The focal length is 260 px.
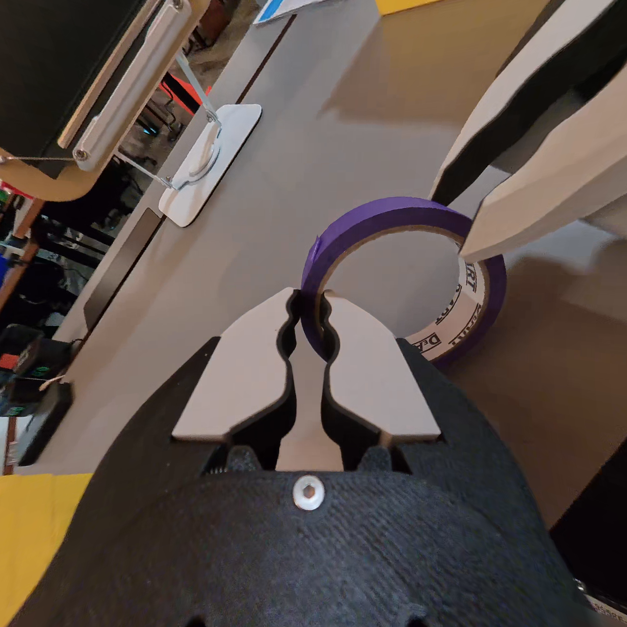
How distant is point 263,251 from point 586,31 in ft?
0.843

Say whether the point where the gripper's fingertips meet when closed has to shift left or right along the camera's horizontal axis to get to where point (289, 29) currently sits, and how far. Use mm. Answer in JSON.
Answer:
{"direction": "left", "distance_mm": 40}

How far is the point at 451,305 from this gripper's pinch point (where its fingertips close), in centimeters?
8.3

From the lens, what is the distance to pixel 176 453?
0.060 meters

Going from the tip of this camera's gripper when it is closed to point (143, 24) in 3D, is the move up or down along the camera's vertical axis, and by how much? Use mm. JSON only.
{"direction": "up", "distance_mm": 296}

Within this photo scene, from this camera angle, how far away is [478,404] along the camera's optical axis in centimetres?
14.9

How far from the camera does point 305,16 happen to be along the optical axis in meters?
0.429

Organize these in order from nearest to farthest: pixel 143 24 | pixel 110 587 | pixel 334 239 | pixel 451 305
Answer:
pixel 110 587
pixel 334 239
pixel 451 305
pixel 143 24

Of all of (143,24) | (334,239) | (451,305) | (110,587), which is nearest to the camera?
(110,587)

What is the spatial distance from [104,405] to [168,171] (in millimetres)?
454

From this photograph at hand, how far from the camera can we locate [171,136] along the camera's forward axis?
295.8cm

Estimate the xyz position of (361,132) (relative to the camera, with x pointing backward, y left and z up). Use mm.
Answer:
(-271, -50, 186)

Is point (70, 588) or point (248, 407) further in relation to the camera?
point (248, 407)

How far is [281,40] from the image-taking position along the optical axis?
0.447m

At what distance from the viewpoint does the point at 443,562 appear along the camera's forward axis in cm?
4.2

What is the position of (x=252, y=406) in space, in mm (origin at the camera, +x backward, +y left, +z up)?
(-71, 16, -25)

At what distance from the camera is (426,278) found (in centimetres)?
18.8

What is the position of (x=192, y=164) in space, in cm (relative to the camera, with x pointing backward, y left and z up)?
(-46.1, 21.3, 26.1)

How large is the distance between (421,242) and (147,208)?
1.853 ft

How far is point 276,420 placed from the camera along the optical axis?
0.070 metres

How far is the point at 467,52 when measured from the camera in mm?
231

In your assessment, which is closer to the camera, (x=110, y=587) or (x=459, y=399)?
(x=110, y=587)

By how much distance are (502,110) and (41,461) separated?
0.694 metres

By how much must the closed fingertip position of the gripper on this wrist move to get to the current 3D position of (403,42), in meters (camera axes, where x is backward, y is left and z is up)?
(-0.137, -0.098, 0.280)

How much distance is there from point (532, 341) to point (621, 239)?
69 millimetres

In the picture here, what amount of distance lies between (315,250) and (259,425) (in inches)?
3.07
